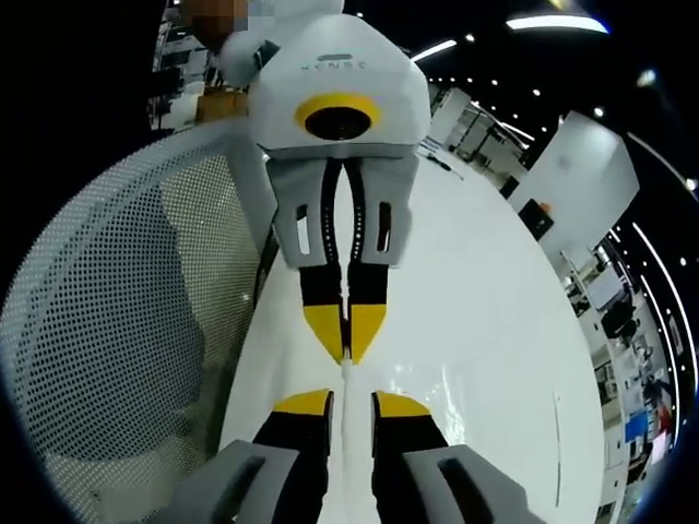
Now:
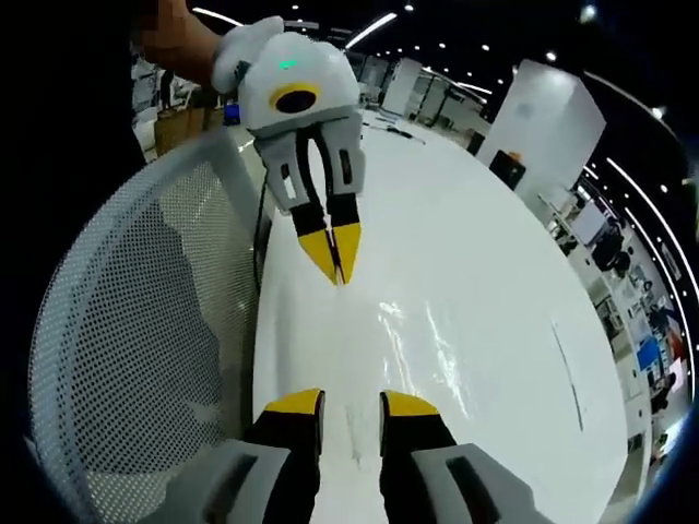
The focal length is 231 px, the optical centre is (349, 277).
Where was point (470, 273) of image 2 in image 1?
[490, 335]
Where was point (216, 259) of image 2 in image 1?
[210, 273]
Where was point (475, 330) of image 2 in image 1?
[483, 402]
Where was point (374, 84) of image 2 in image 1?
hidden
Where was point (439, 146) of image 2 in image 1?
[475, 185]
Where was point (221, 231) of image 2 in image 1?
[223, 240]
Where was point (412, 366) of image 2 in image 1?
hidden
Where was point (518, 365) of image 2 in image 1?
[515, 441]
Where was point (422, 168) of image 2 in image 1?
[457, 206]
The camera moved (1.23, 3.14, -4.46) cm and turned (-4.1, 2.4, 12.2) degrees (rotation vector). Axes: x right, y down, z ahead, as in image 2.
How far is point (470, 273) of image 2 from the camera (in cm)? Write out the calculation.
In image 1: (490, 335)
Lens distortion: too large to triangulate
Depth ≈ 39.0 cm
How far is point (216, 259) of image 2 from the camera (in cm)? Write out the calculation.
In image 1: (210, 273)
Lens distortion: too large to triangulate
Depth ≈ 22.4 cm
